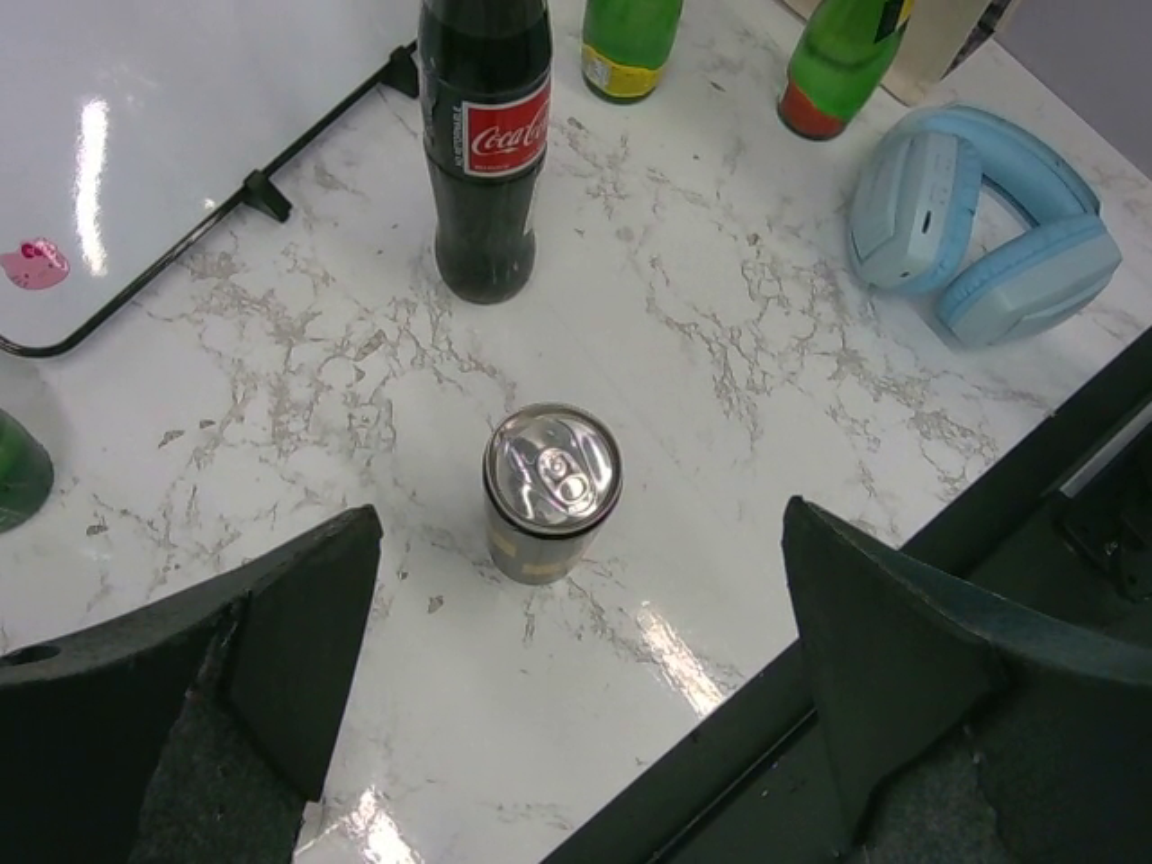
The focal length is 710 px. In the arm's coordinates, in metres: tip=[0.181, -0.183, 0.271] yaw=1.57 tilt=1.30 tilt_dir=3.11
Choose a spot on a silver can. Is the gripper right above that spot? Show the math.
Silver can: at (553, 468)
Spot straight below the gripper: (523, 660)
Error right in the picture: about 0.003 m
Error up in the picture: about 0.057 m
Picture right, in the arm's axes = (cos(yaw), sin(yaw)) = (cos(1.57), sin(1.57)) = (0.001, 1.000)
Picture up, in the arm's axes = (-sin(yaw), cos(yaw)) = (-1.000, 0.001)
Move = error right * picture right + error up * picture up = 0.003 * (0.001, 1.000) + 0.057 * (-1.000, 0.001) = (-0.057, 0.003) m
Goal = tip + move = (0.181, -0.183) + (-0.057, 0.003) = (0.124, -0.180) m
Length of the move = sqrt((-0.057)^2 + 0.003^2) = 0.057 m
Lined up (within 0.02 m)? 0.057 >= 0.02, so no
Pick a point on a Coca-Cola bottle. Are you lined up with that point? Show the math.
Coca-Cola bottle: at (486, 49)
Spot straight below the gripper: (523, 660)
Error right in the picture: about -0.033 m
Error up in the picture: about 0.225 m
Picture right, in the arm's axes = (cos(yaw), sin(yaw)) = (cos(1.57), sin(1.57)) = (0.001, 1.000)
Picture up, in the arm's axes = (-sin(yaw), cos(yaw)) = (-1.000, 0.001)
Move = error right * picture right + error up * picture up = -0.033 * (0.001, 1.000) + 0.225 * (-1.000, 0.001) = (-0.225, -0.033) m
Goal = tip + move = (0.181, -0.183) + (-0.225, -0.033) = (-0.044, -0.216) m
Length of the move = sqrt((-0.225)^2 + (-0.033)^2) = 0.227 m
Lined up (within 0.02 m)? 0.227 >= 0.02, so no
